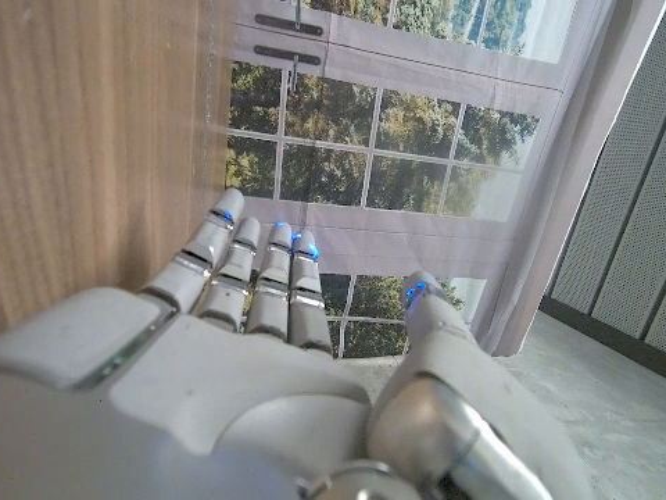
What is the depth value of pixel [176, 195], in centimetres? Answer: I'd estimate 25.0 cm.
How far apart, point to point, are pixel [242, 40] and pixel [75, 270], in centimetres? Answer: approx 57.7 cm
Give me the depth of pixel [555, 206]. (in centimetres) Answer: The depth is 78.6 cm.
